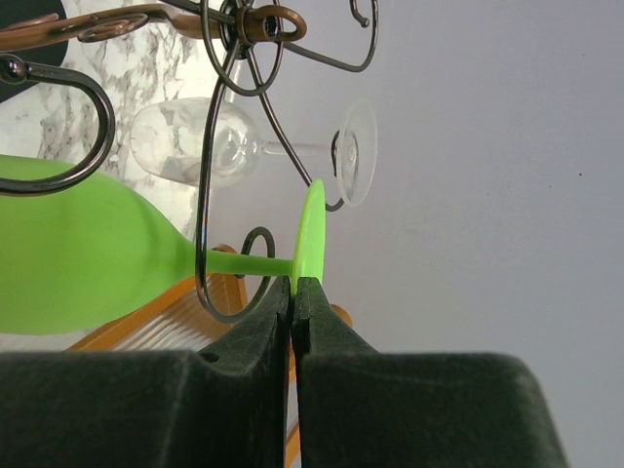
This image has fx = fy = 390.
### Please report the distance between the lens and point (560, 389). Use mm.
That's 405 mm.

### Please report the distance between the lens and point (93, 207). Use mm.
That's 147 mm.

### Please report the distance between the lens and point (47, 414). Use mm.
That's 31 mm.

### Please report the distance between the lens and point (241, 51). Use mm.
That's 170 mm.

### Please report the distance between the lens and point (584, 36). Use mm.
That's 419 mm.

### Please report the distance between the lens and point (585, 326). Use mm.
That's 400 mm.

